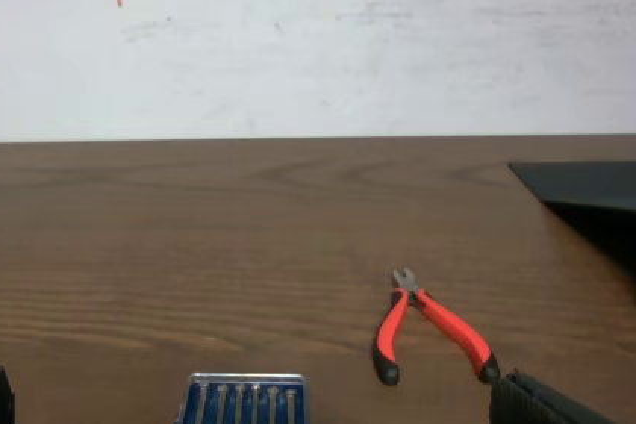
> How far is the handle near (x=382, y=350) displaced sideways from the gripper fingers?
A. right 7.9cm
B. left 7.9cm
A
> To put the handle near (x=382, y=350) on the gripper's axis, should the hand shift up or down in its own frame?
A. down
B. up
A
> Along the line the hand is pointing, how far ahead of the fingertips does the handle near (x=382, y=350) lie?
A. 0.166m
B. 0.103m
A
